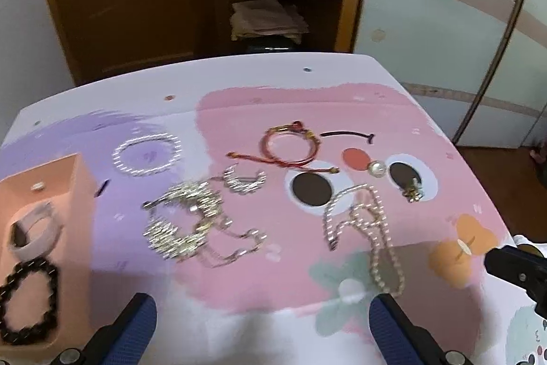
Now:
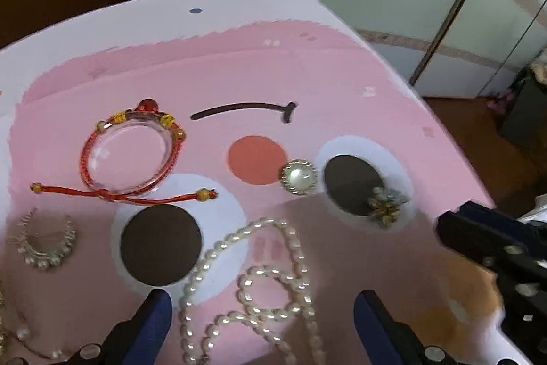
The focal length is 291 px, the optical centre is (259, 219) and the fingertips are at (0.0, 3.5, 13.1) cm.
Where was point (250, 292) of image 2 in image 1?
[356, 213]
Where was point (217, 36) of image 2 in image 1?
[325, 90]
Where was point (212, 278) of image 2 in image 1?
[338, 206]
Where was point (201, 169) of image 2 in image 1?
[329, 159]
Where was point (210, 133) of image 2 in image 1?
[332, 143]
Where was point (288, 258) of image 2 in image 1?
[373, 202]
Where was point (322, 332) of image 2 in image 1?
[391, 236]
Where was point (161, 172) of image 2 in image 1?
[310, 158]
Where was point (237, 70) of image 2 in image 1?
[341, 113]
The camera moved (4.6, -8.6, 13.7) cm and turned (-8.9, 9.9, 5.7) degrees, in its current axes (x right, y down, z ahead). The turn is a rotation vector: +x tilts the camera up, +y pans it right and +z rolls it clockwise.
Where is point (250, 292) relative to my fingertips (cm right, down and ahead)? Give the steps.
Same point in image 1: (356, 213)
Lens distortion: small
Corrected for the turn = (356, 213) rotated by (8.9, -9.9, -5.7) degrees = (301, 161)
Disparity in y = 161 - 292 = -131 px
Pixels from centre = 161 - 219 = -58 px
Depth = (focal length * move down - pixels from centre * move ahead) / disparity = (291 * (-8.6) - (-58) * 13.7) / (-131) = (-2502.6 - (-794.6)) / (-131) = -1708 / (-131) = 13.0 cm
Right of the camera = (x - centre x) * depth / focal length = (250 - 259) * 13.0 / 291 = -0.4 cm
Down from the camera = (y - centre y) * depth / focal length = (292 - 219) * 13.0 / 291 = 3.3 cm
Offset = (right, down, depth) - fingertips = (-0.4, 3.3, 13.0) - (0.0, 3.5, 13.1) = (-0.4, -0.2, -0.1) cm
Between the fingers? yes
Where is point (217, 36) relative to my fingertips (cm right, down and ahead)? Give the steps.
Same point in image 1: (325, 90)
Lens distortion: too large to triangulate
Depth ≈ 21.4 cm
Right of the camera ≈ -3.6 cm
Down from the camera ≈ -15.8 cm
Offset = (right, down, depth) - fingertips = (-3.6, -15.8, 21.4) - (0.0, 3.5, 13.1) = (-3.6, -19.3, 8.3) cm
Between the fingers? no
